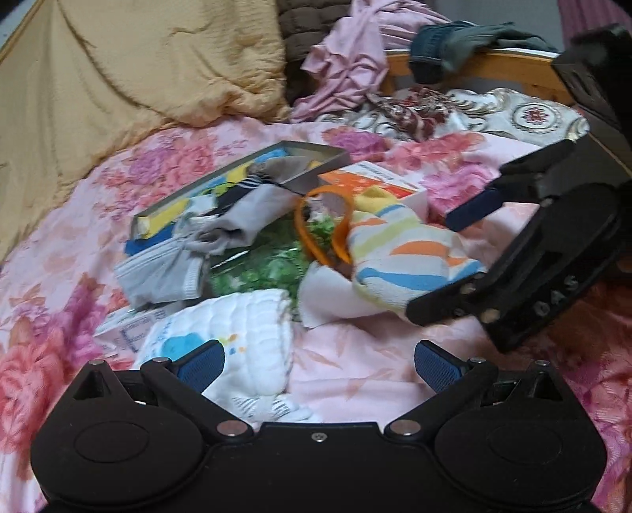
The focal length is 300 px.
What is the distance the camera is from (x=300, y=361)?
7.51 inches

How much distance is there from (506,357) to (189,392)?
0.181m

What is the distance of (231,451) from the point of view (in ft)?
0.170

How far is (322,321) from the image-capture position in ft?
0.698

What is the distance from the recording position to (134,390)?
79mm

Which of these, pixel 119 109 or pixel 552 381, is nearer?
pixel 552 381

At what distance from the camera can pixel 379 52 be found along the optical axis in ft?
1.778

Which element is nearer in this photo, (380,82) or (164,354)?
(164,354)

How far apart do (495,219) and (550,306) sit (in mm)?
182

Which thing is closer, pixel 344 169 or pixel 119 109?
pixel 344 169

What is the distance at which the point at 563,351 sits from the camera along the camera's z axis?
0.148m

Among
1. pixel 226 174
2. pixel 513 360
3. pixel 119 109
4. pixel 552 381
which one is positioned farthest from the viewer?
pixel 119 109

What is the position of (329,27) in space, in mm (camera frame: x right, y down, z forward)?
(31, -774, 692)

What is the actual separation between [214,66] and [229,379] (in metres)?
0.987

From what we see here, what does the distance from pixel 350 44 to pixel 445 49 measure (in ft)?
0.859

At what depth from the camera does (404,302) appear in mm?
164

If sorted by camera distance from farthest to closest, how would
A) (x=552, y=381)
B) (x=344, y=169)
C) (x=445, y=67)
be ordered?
(x=445, y=67)
(x=344, y=169)
(x=552, y=381)

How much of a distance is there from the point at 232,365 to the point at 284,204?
12.5 centimetres

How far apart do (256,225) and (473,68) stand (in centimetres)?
52.3

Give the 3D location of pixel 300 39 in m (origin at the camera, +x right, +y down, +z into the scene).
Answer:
(-0.057, -0.681, 0.664)

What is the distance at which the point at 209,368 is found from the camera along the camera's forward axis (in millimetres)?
119

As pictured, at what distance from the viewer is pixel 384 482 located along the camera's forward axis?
0.044 metres

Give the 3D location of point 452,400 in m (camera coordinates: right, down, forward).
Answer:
(0.036, 0.035, 0.069)
